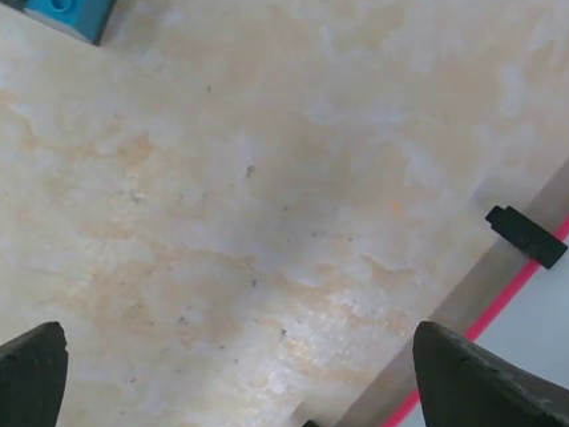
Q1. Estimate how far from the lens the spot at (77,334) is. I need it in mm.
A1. 286 mm

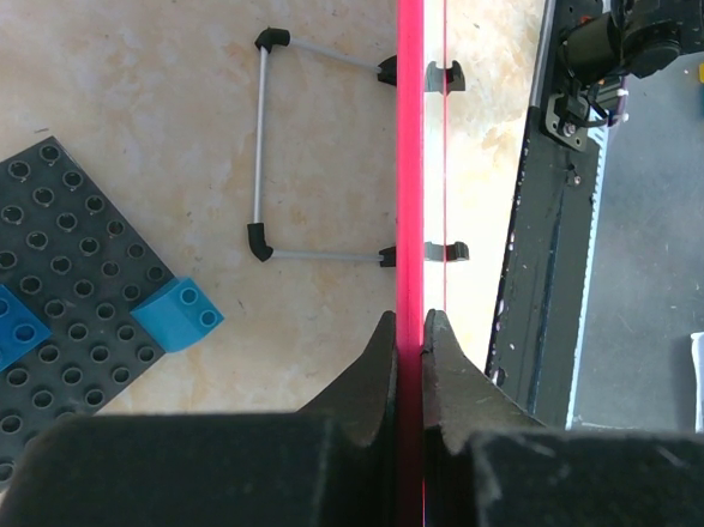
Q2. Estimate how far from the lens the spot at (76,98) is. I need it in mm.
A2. 304 mm

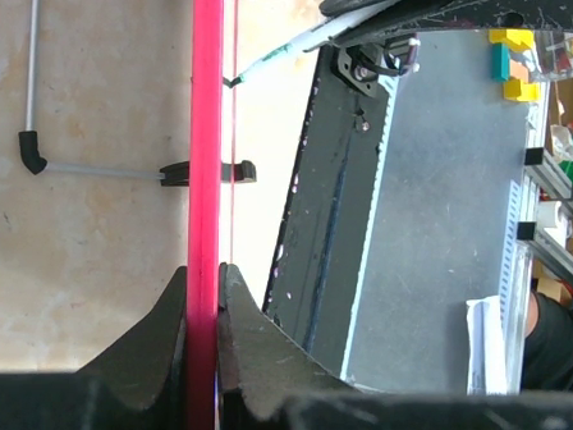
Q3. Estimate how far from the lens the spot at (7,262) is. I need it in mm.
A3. 299 mm

